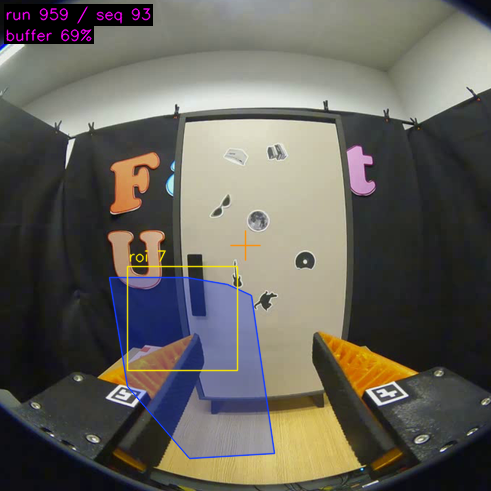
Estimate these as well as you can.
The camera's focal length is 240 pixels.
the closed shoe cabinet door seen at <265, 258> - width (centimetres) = 37.2
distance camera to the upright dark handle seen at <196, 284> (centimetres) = 46.6
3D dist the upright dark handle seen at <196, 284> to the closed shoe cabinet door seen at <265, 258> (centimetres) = 15.4
